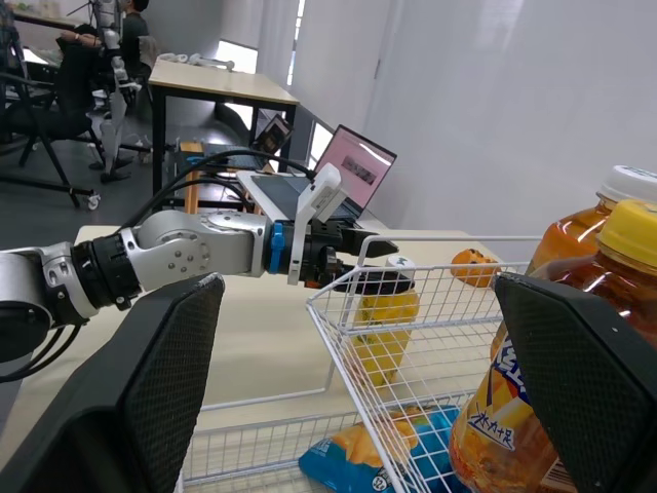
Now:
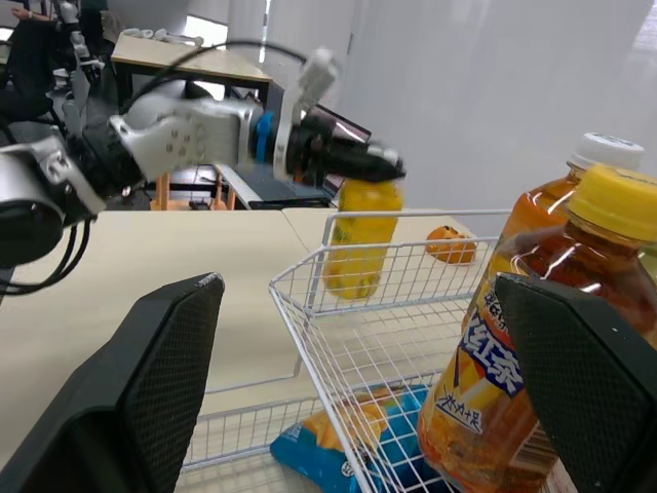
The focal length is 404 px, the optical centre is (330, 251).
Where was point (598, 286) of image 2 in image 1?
[628, 313]
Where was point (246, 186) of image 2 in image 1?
[272, 204]
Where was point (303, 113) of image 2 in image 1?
moved
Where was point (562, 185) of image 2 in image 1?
[592, 215]
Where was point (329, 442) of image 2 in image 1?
[358, 457]
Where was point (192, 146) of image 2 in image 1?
moved
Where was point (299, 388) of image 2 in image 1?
[328, 405]
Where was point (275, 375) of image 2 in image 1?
[304, 391]
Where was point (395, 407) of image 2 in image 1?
[425, 425]
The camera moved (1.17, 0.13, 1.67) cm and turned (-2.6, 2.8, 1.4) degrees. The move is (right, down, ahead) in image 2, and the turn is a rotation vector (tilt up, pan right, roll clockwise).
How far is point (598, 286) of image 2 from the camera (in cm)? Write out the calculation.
In image 1: (628, 313)
Lens distortion: small
With the camera's turn undone = (628, 313) rotated by (2.6, -2.8, -1.4) degrees = (598, 286)
Parallax in x = 598 − 598 = 0 px, too small to triangulate
Depth by eye ≈ 15.1 cm
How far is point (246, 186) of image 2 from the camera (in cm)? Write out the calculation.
In image 1: (272, 204)
Lens distortion: small
With the camera's turn undone = (272, 204) rotated by (2.6, -2.8, -1.4) degrees = (250, 187)
Parallax in x = 250 − 246 = 4 px, too small to triangulate
Depth by eye ≈ 106.9 cm
